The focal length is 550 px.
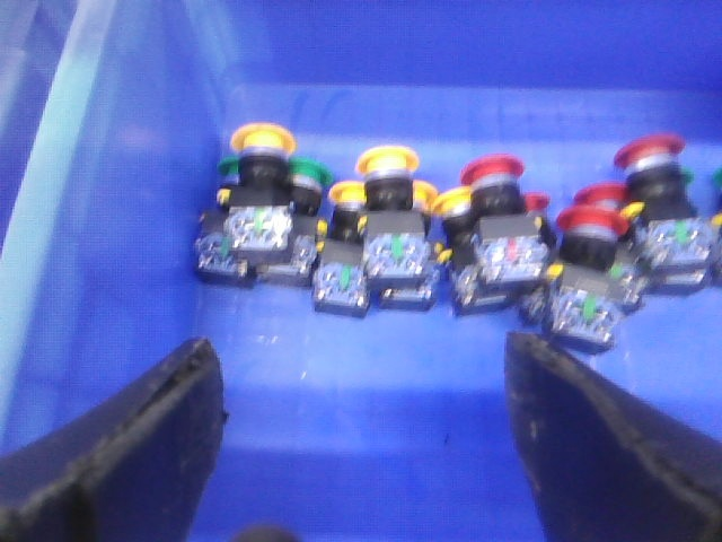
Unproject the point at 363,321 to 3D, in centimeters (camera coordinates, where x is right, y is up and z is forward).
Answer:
(0.1, -4.7, 34.6)

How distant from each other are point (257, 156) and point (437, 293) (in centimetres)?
13.9

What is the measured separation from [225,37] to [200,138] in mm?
74

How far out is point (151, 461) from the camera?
0.080m

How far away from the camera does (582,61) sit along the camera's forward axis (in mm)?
385

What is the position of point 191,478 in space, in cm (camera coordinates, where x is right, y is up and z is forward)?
(-2.9, -4.0, 9.5)

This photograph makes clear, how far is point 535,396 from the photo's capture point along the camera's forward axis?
0.097 m

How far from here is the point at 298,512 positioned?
30.5 cm

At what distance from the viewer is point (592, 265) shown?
0.309 m

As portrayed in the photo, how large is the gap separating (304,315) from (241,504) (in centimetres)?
11.0

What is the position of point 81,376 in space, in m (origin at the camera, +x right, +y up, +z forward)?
(-0.107, -0.050, 0.214)

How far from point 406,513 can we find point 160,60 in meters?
0.274

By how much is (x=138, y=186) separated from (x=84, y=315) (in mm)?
71

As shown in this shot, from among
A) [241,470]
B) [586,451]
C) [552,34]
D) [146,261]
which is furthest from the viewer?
[552,34]

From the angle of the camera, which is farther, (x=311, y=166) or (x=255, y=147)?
(x=311, y=166)

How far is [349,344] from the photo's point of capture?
34.0 cm

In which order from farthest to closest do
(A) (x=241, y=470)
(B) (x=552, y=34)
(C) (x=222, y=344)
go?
(B) (x=552, y=34)
(C) (x=222, y=344)
(A) (x=241, y=470)

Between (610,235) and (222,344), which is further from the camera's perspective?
(222,344)

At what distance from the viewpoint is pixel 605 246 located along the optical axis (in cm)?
31.1

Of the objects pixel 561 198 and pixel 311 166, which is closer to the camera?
pixel 311 166

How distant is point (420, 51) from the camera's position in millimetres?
379

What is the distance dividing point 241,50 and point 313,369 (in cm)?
22.1

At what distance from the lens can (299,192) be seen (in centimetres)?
34.3
